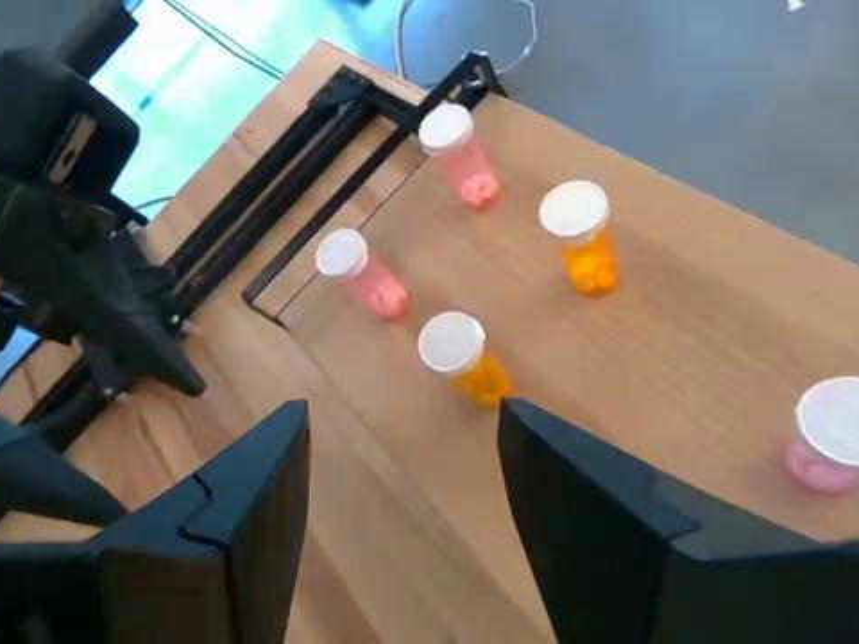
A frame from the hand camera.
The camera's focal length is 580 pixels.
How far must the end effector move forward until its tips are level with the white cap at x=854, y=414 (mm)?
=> 48 millimetres
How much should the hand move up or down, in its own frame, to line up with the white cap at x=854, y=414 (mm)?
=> Down: 26 millimetres
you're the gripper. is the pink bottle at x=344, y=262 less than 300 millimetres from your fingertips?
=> Yes
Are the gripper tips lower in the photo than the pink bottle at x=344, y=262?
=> Yes
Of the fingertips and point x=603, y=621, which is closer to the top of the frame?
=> The fingertips
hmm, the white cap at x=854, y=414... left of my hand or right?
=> Right
